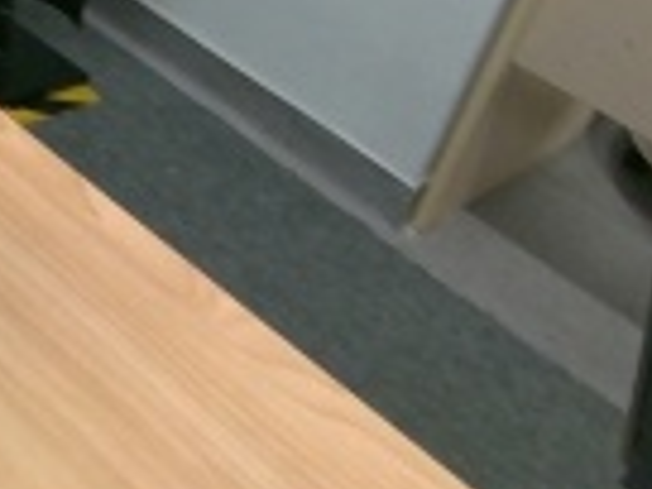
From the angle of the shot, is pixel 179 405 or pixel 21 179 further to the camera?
pixel 21 179

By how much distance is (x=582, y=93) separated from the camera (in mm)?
1500

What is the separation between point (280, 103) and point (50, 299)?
127.0cm

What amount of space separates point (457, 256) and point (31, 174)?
3.904ft

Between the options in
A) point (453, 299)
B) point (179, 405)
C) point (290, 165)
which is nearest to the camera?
point (179, 405)

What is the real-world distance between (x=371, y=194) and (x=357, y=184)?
28mm

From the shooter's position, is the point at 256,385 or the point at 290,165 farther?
the point at 290,165

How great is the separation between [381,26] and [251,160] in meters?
0.30

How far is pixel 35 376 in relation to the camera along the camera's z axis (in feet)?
1.45

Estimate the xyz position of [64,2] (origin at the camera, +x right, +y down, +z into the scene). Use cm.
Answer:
(-41.0, -38.3, 159.2)

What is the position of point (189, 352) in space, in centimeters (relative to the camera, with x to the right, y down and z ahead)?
(-6.5, 5.0, 48.7)

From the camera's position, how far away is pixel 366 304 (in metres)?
1.52

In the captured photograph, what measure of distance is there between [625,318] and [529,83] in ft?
1.25

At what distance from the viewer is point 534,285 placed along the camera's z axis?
1688 mm

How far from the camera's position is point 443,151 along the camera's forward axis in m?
1.62

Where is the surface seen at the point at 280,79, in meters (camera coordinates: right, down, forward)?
(-0.079, -0.271, 1.726)

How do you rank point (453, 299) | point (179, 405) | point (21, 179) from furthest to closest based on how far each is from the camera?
1. point (453, 299)
2. point (21, 179)
3. point (179, 405)

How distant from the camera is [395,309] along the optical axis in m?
1.54

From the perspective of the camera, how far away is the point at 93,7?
73.92 inches

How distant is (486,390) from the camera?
1.46 metres

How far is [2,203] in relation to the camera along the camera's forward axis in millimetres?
521

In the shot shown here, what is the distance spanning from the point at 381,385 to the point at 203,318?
2.993 ft

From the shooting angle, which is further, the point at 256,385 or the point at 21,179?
the point at 21,179
